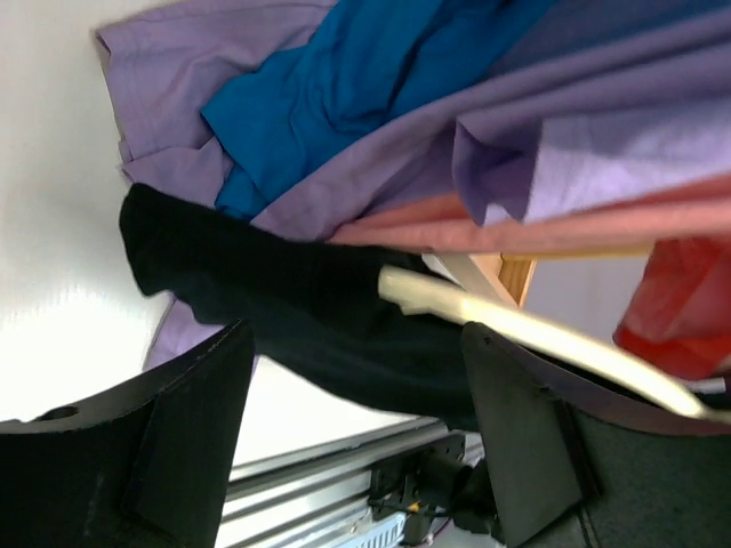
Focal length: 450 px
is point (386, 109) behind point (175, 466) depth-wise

yep

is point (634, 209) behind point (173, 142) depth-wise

nope

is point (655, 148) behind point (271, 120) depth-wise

nope

